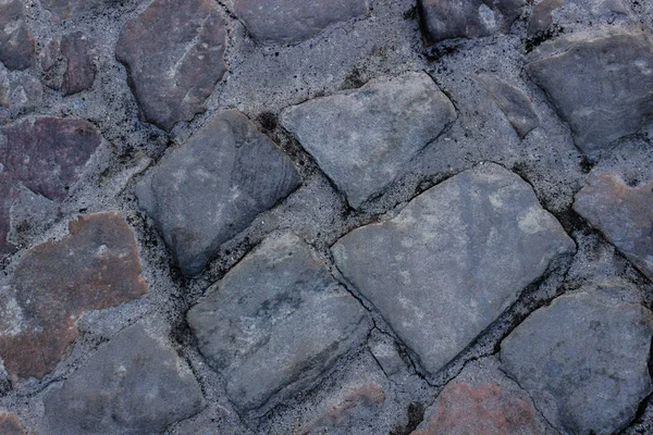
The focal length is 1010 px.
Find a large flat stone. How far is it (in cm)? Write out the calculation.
Pixel: (452, 259)
Edge pixels: (373, 305), (545, 211)
Apparent span = √((545 - 373)² + (305 - 211)²) = 196 px
True span ≈ 15.0 cm
Depth = focal length × true span / apparent span = 1010 × 15.0 / 196 = 77.3 cm
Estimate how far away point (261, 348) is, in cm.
77.3
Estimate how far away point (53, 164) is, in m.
0.808
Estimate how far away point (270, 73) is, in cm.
81.4
